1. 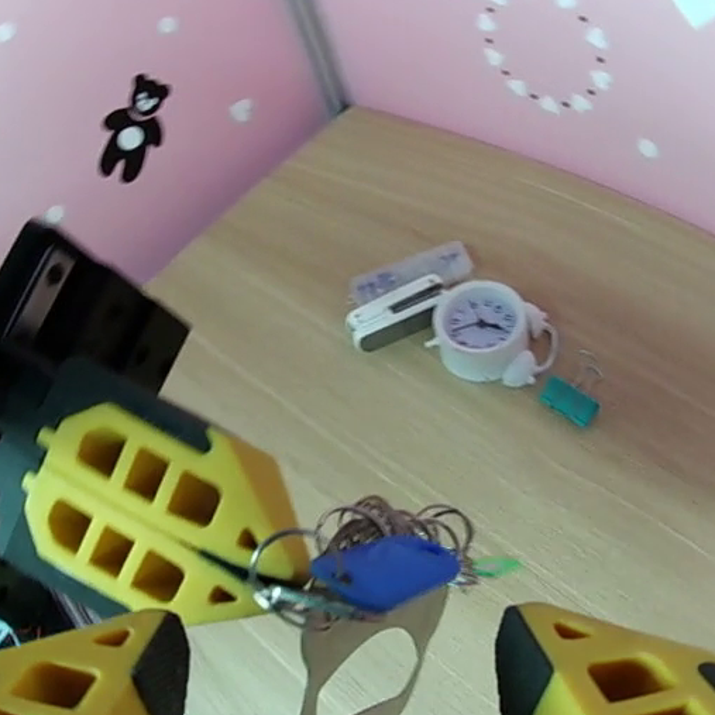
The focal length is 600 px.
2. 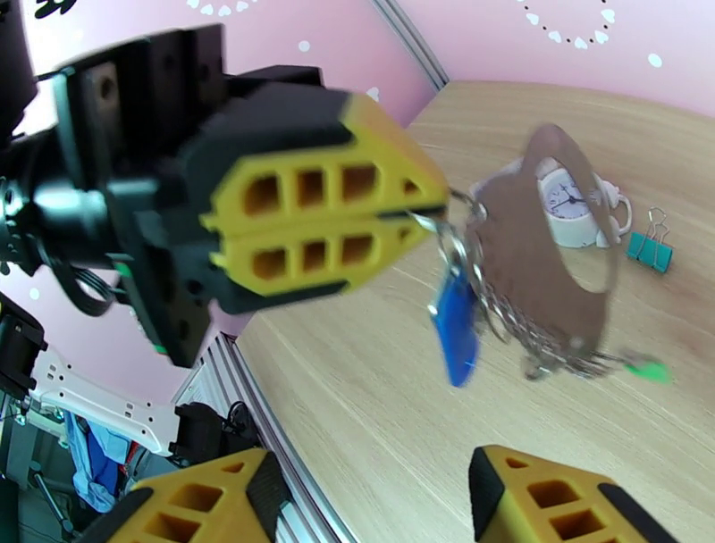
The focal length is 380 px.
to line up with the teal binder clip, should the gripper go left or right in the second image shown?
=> Right
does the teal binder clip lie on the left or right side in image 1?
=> Right
